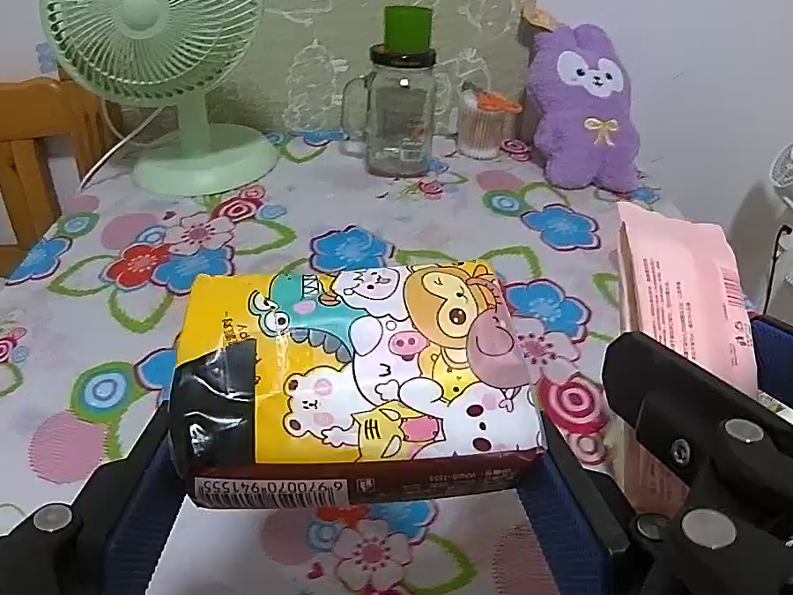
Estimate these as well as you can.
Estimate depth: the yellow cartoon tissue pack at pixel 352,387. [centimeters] ~10.5 cm
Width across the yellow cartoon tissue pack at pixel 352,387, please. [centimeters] ~4.8 cm
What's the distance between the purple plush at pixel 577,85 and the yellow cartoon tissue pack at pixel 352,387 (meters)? ~0.590 m
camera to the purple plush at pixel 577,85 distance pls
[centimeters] ~57.4 cm
